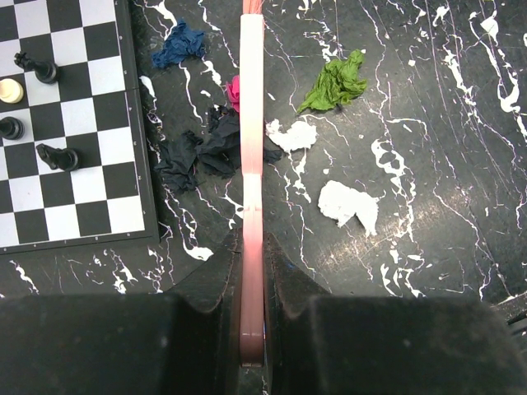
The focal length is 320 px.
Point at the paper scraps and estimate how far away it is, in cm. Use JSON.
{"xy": [346, 204], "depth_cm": 32.5}
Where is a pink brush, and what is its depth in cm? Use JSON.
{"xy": [251, 123], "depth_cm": 13.3}
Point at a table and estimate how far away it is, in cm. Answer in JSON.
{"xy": [445, 247], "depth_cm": 32.3}
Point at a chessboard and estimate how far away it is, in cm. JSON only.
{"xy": [99, 189], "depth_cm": 33.2}
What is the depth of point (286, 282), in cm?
8.6
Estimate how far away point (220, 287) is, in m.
0.082
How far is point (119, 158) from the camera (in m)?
0.329
